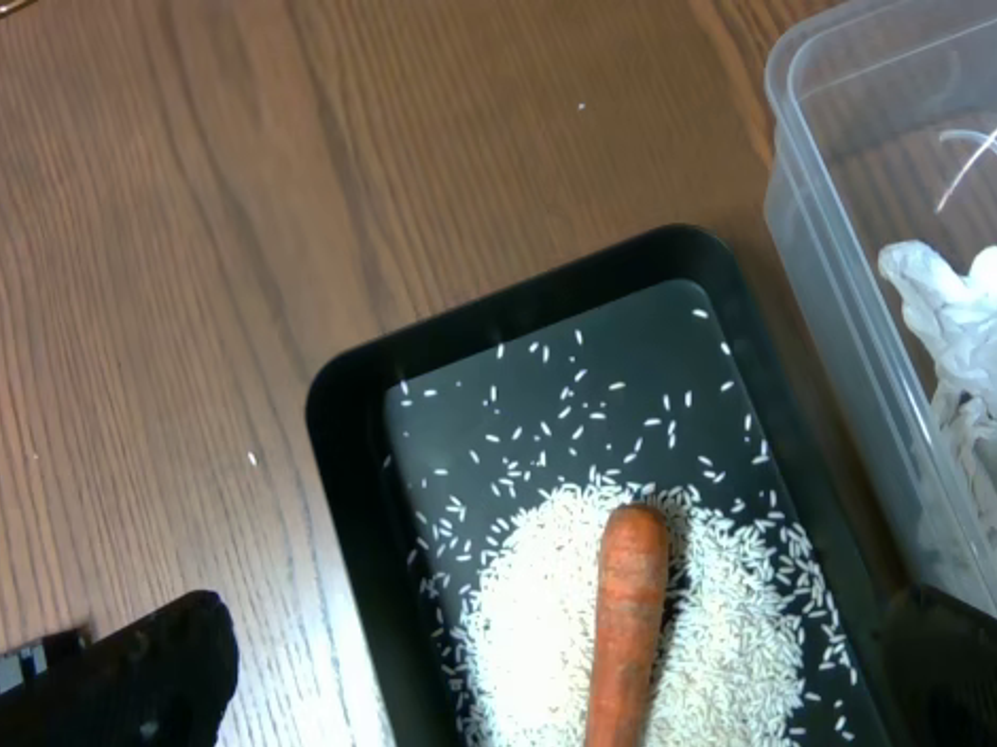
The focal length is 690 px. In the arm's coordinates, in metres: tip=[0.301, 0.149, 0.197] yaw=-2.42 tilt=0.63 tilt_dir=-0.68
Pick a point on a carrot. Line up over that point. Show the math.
Carrot: pixel (635, 554)
Where the gripper would land: (605, 544)
Gap right in the image ≈ 0.012 m
Gap up in the image ≈ -0.004 m
Image right, in the arm's axes = (cos(yaw), sin(yaw)) = (cos(-2.42), sin(-2.42)) = (-0.751, -0.661)
Image up, in the arm's axes = (-sin(yaw), cos(yaw)) = (0.661, -0.751)
Move = gap right × image right + gap up × image up = 0.012 × (-0.751, -0.661) + (-0.004) × (0.661, -0.751) = (-0.012, -0.005) m
New position = tip + move = (0.301, 0.149) + (-0.012, -0.005) = (0.289, 0.144) m
Length of the move = √((-0.012)² + (-0.005)²) = 0.013 m
Already lined up (within 0.02 m)? 0.013 < 0.02, so yes
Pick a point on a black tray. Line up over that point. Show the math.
Black tray: pixel (385, 442)
Where the gripper would land: (605, 544)
Gap right in the image ≈ -0.103 m
Gap up in the image ≈ 0.042 m
Image right, in the arm's axes = (cos(yaw), sin(yaw)) = (cos(-2.42), sin(-2.42)) = (-0.751, -0.661)
Image up, in the arm's axes = (-sin(yaw), cos(yaw)) = (0.661, -0.751)
Move = gap right × image right + gap up × image up = -0.103 × (-0.751, -0.661) + 0.042 × (0.661, -0.751) = (0.105, 0.037) m
New position = tip + move = (0.301, 0.149) + (0.105, 0.037) = (0.406, 0.186) m
Length of the move = √(0.105² + 0.037²) = 0.111 m
Already lined up (within 0.02 m)? 0.111 ≥ 0.02, so no
